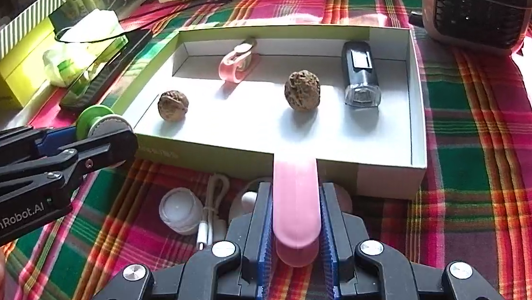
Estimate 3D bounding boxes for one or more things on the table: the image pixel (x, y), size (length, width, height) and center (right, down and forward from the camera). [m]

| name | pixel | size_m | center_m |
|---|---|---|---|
| white round container | [181, 210] | [0.028, 0.025, 0.017] | [-0.053, 0.042, 0.183] |

